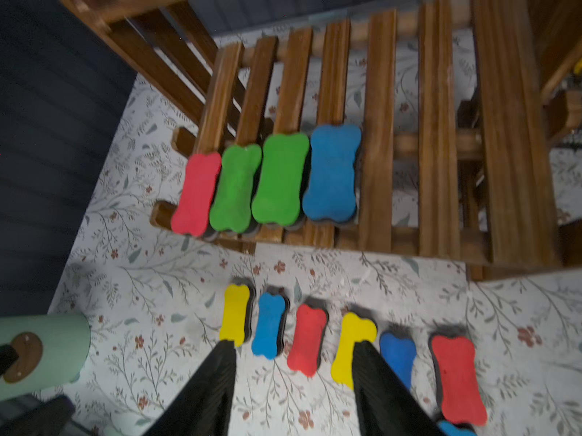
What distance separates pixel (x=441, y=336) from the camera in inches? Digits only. 10.0
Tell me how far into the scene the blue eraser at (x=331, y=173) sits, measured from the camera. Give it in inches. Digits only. 7.0
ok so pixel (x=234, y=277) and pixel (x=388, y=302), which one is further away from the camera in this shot pixel (x=234, y=277)
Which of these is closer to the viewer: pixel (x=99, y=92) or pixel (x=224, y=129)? pixel (x=224, y=129)
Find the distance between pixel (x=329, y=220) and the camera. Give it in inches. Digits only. 6.9
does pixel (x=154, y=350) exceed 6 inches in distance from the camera Yes.
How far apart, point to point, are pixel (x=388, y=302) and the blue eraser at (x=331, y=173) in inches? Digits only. 7.7
